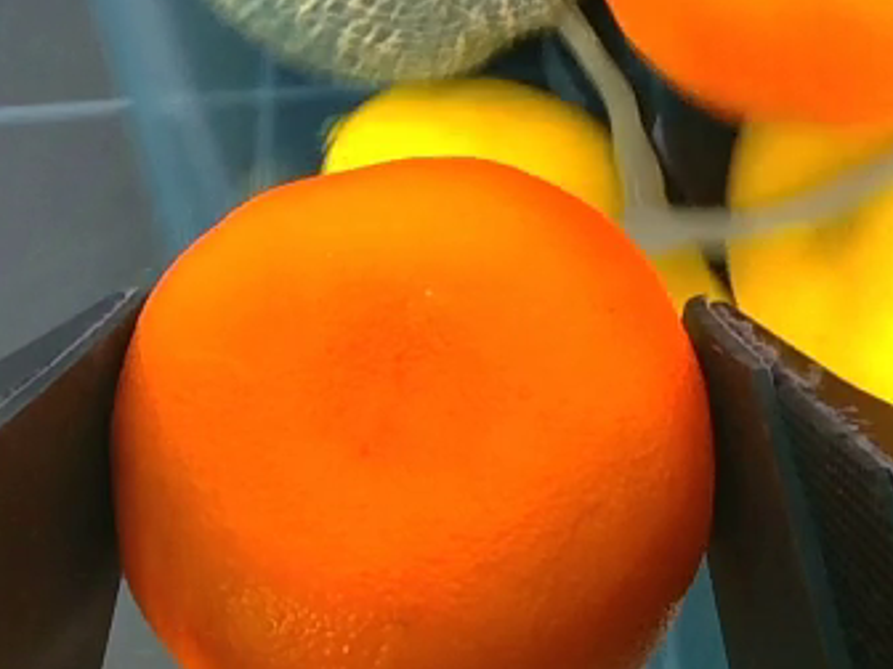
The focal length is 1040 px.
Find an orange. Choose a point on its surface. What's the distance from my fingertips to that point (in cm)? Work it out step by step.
Where the fingertips would meet: at (417, 331), depth ≈ 14.9 cm
Orange: at (407, 500), depth ≈ 10.3 cm
Forward = object depth - fingertip depth = 10.3 - 14.9 = -4.6 cm
Right of the fingertips ≈ 0.0 cm
Down from the fingertips ≈ 1.1 cm
Total distance = √(forward² + right² + down²) = √((-4.6)² + 0.0² + 1.1²) = 4.7 cm
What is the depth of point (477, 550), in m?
0.10
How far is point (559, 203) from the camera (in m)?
0.13
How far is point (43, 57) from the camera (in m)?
0.32
